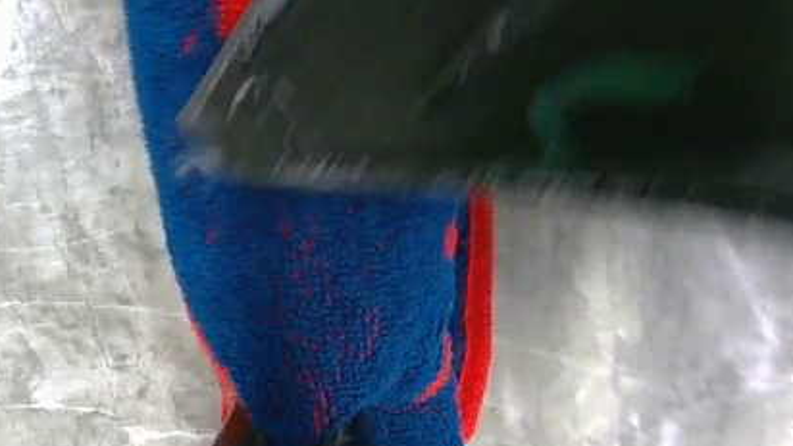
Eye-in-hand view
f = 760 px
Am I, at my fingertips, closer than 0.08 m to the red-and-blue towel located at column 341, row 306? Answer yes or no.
yes
